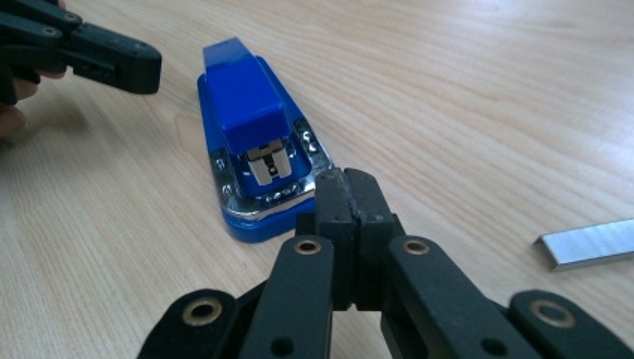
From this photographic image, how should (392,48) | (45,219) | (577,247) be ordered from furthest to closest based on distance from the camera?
(392,48) → (45,219) → (577,247)

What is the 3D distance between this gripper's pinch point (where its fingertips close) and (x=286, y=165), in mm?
32

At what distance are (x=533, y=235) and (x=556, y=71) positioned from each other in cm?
11.7

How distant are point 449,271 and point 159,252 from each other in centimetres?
13.5

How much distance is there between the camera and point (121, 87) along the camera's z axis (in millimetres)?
173

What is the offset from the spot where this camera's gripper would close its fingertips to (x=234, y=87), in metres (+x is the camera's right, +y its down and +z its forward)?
(-0.040, -0.041, 0.010)

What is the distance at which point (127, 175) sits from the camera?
186 mm

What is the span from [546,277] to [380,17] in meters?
0.215

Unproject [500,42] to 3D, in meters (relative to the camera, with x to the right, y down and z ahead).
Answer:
(0.122, -0.091, 0.214)

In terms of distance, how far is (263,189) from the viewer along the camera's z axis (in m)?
0.145

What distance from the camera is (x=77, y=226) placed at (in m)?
0.168

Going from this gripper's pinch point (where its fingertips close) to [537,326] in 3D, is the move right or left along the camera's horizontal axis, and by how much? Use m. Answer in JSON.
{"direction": "right", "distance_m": 0.026}

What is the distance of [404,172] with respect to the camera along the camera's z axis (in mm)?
160

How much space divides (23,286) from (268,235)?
4.67 inches

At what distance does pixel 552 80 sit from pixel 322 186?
0.174 m

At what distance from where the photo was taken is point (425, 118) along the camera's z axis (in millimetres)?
180

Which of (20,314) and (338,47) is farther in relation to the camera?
(338,47)

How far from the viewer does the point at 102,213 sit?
0.563 ft

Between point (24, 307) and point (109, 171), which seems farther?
point (109, 171)

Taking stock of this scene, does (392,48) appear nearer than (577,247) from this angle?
No

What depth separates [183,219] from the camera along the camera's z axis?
0.162 m

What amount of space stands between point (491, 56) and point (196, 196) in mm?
199

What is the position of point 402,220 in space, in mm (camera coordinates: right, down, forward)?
(38, 18, 144)

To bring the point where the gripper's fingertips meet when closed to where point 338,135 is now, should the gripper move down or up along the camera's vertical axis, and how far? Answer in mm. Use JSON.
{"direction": "up", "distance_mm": 31}

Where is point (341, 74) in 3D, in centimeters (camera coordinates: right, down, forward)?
(1.7, -7.0, 21.6)

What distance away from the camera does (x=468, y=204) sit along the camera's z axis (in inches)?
5.69

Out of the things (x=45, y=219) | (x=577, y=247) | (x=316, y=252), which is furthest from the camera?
(x=45, y=219)
